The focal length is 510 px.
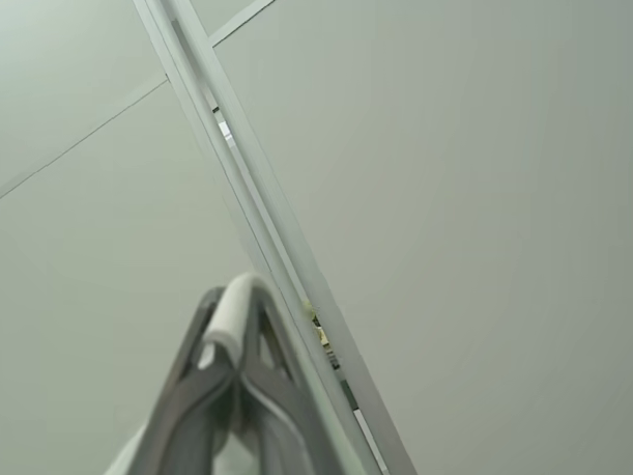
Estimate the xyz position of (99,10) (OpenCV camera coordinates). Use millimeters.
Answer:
(-330, -347, 764)

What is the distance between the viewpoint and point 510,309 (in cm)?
61.1

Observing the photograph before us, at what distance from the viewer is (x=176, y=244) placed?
2.316 feet

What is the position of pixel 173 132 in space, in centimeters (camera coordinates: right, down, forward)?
(-20.6, -15.2, 72.6)

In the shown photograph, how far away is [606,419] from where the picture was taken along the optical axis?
1.896ft

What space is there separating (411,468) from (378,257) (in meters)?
0.26

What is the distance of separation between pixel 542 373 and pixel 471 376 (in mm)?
73

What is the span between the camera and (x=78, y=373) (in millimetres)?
711

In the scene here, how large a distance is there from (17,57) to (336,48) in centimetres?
52.3

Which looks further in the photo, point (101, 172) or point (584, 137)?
point (101, 172)

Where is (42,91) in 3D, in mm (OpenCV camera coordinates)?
(-434, -234, 775)

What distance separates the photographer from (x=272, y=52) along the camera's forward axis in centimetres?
71.2

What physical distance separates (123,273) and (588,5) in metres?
0.66

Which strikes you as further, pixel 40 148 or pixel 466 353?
pixel 40 148

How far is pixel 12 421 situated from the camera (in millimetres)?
724

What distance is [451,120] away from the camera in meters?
0.64

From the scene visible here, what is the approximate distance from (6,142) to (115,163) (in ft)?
0.70

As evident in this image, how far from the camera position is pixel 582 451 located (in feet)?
1.90

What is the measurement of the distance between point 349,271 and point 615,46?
37.9 cm

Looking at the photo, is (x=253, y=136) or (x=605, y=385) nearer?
(x=605, y=385)

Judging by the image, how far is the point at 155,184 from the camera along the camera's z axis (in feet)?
2.37
